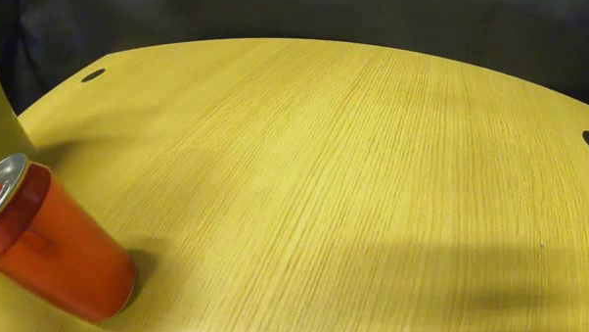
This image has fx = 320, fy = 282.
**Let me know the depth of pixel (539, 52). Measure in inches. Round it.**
Close to 14 in.

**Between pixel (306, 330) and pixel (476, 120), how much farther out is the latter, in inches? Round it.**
Close to 6 in.

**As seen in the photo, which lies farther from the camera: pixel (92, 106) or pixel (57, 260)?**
Pixel (92, 106) is more distant.

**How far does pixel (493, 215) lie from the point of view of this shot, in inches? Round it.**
Its depth is about 8 in.

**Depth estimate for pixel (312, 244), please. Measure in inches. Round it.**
I'd say 7 in.

